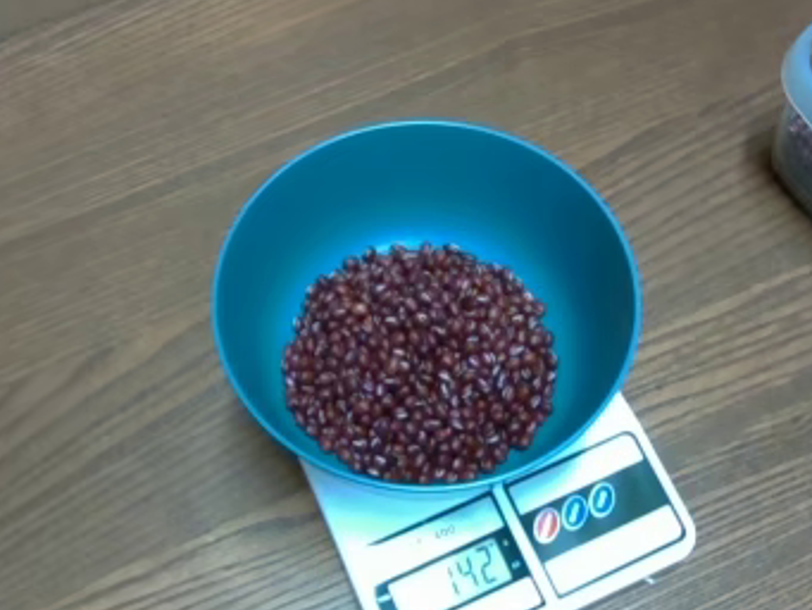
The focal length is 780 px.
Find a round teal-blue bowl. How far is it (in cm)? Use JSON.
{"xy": [403, 182], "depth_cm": 35.7}
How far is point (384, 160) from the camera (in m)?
0.35
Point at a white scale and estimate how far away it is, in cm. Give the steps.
Location: (477, 563)
Edge pixels: (352, 580), (654, 450)
Apparent span = √((654 − 352)² + (580 − 450)²) = 329 px
Physical span ≈ 15.2 cm
Distance = focal length × physical span / apparent span = 780 × 15.2 / 329 = 36.0 cm
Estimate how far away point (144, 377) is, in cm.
40.3
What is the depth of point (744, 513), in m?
0.37
